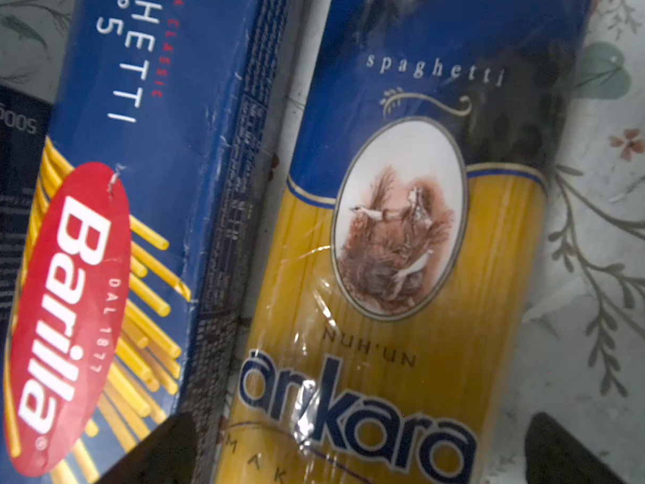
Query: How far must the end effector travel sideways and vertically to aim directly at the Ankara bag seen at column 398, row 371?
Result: right 1.2 cm, up 0.8 cm
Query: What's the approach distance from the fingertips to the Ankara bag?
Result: 1.3 cm
